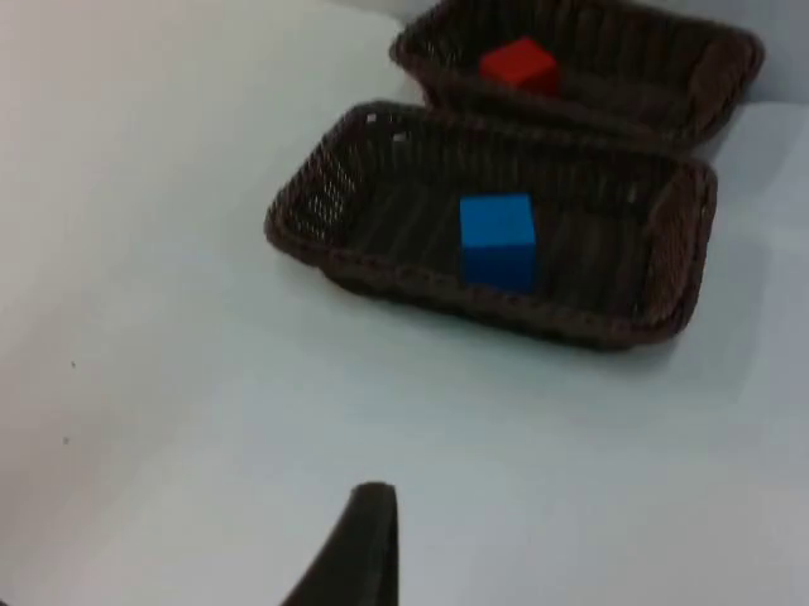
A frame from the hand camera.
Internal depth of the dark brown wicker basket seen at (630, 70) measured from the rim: 0.055m
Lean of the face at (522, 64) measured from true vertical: 87°
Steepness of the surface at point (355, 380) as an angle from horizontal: 0°
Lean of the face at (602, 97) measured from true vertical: 89°
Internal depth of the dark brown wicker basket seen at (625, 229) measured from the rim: 0.050m
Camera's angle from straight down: 44°
